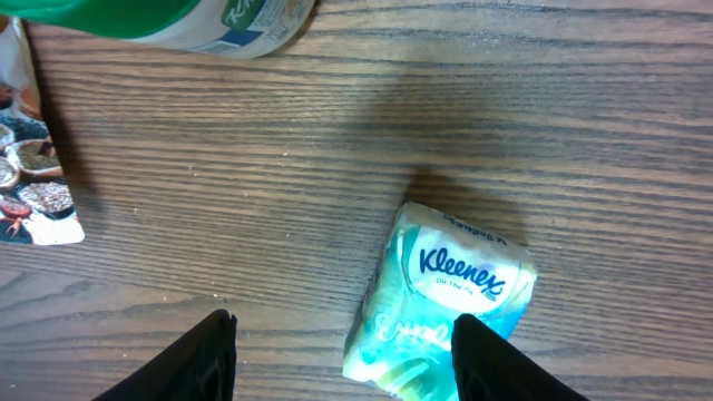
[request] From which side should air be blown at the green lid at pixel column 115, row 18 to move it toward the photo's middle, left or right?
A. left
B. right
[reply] A
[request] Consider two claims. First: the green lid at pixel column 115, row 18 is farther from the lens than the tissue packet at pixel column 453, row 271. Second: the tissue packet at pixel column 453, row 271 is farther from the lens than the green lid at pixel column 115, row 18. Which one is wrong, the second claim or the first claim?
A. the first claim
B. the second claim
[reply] A
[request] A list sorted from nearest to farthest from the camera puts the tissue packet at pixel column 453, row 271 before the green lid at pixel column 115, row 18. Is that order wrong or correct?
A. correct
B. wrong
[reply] B
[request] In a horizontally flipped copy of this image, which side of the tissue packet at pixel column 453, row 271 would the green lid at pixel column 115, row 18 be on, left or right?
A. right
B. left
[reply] A
